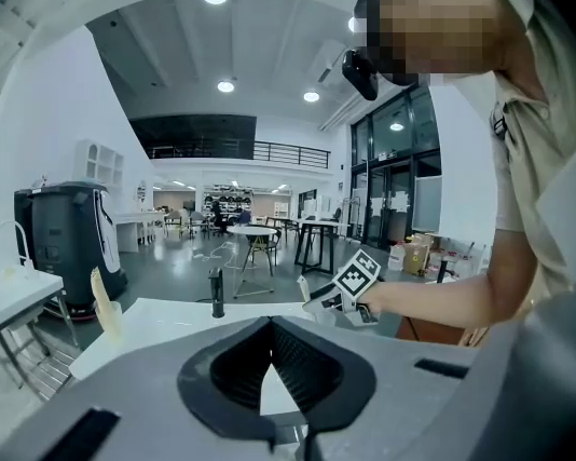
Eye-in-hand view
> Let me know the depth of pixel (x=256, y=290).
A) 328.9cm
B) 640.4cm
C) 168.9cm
C
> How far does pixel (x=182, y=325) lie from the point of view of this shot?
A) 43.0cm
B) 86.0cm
A
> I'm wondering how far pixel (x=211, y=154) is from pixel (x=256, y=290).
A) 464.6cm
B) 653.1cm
B
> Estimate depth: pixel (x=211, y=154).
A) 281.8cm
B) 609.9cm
B
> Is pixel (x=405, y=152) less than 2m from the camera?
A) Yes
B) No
B
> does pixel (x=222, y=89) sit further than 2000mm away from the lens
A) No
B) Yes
B
